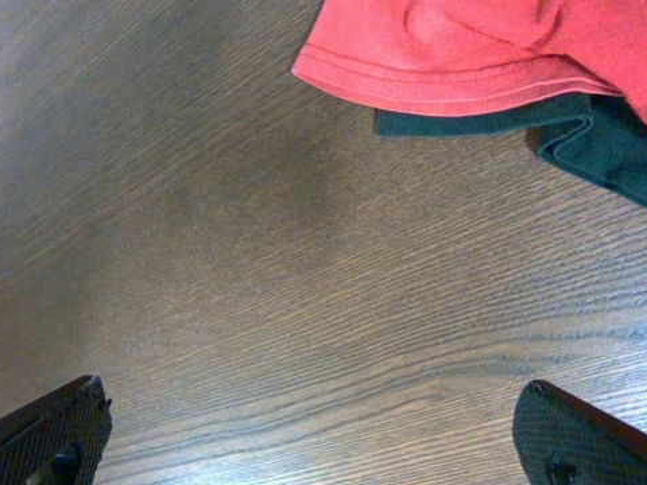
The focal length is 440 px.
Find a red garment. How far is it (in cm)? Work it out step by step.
Position in the image: (391, 55)
Edge pixels: (307, 42), (601, 79)
Apparent span = √((601 − 307)² + (79 − 42)²) = 296 px
Physical span ≈ 13.9 cm
Distance from the camera = focal length × physical span / apparent span = 440 × 13.9 / 296 = 20.7 cm
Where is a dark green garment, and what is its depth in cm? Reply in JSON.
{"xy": [601, 146], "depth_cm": 18.7}
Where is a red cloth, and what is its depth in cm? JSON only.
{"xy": [448, 58], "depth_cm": 20.8}
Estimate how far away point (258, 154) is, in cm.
25.5
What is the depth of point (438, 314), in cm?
22.0
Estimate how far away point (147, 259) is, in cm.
28.8
